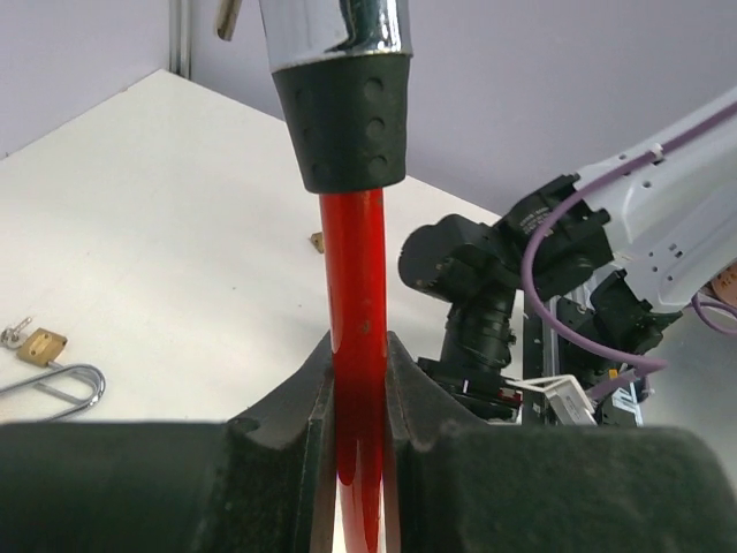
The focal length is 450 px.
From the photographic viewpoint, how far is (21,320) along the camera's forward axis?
0.421 meters

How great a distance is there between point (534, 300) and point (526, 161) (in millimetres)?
499

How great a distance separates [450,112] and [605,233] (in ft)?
1.602

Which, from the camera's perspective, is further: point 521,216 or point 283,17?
point 521,216

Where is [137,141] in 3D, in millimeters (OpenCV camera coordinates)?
(-334, -203, 634)

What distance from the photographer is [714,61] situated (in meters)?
0.619

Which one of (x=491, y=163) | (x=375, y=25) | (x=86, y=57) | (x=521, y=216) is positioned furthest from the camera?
(x=491, y=163)

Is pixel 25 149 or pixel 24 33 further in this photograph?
pixel 25 149

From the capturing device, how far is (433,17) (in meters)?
0.674

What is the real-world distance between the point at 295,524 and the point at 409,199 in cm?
71.1

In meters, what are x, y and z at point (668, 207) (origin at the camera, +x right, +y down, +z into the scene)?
(0.235, -0.059, 0.350)

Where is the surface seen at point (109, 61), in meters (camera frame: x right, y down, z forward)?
(-0.381, -0.322, 0.644)

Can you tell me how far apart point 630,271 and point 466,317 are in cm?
25.2

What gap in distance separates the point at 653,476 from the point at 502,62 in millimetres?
773

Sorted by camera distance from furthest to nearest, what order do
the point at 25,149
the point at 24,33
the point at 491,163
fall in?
the point at 491,163 → the point at 25,149 → the point at 24,33

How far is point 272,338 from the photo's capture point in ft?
1.627

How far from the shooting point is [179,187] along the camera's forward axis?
1.970 ft

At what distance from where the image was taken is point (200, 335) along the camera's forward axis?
1.542ft

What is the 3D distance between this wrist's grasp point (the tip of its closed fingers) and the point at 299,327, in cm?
37.6

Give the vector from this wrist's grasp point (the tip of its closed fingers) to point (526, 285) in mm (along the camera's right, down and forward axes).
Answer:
(131, -17, 216)

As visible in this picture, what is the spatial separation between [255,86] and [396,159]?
32.94 inches

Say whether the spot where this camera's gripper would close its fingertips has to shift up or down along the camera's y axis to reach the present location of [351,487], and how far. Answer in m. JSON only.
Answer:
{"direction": "down", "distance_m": 0.032}

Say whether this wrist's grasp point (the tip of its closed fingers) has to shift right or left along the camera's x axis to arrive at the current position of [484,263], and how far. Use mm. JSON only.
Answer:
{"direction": "right", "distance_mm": 96}

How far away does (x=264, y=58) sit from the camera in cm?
77.5

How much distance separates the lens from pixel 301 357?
491mm

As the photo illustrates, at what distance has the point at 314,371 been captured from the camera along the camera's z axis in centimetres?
10.7

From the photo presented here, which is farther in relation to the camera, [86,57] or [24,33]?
[86,57]
